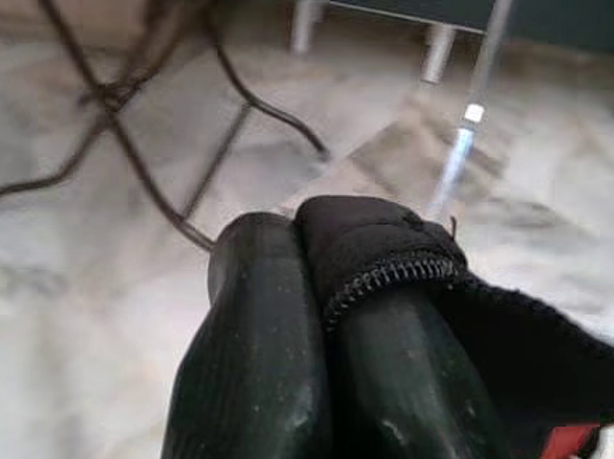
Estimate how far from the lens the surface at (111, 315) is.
93.7 centimeters.
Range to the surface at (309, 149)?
133.5 centimeters.
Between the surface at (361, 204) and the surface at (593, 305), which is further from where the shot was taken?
The surface at (593, 305).
